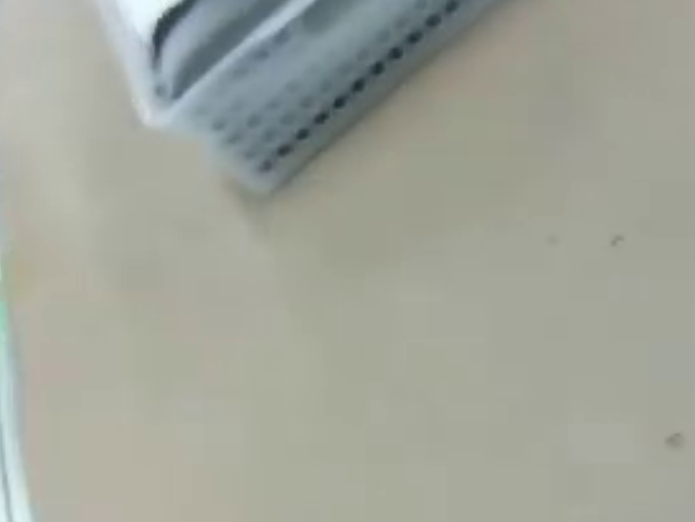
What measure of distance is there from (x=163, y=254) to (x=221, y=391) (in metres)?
0.11

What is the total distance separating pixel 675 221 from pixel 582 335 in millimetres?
52

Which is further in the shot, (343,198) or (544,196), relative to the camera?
(343,198)

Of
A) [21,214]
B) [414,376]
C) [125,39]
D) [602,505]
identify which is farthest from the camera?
[21,214]

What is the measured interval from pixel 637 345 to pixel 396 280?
0.11 m

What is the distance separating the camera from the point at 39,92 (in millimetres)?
726

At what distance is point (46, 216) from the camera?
58.7 cm

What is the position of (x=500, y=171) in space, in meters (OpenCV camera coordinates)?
(0.062, -0.037, 0.366)

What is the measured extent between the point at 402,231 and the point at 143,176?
0.22m

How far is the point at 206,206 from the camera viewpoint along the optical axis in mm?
477

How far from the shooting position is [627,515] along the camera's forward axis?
255mm

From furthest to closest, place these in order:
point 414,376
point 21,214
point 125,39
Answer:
point 21,214 > point 125,39 > point 414,376

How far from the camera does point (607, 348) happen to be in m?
0.29

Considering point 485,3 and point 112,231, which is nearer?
point 485,3

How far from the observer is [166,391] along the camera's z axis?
41.3cm

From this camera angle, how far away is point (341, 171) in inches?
16.76

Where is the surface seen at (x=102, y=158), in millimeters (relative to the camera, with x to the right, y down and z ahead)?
(-160, -68, 583)

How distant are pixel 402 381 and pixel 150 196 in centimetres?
23.9

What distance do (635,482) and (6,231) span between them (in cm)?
48.9

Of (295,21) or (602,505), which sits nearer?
(602,505)

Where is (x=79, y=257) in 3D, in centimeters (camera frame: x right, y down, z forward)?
(-15.9, -0.4, 53.0)

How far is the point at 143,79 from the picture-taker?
17.19 inches

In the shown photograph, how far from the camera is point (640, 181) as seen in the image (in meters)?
0.32
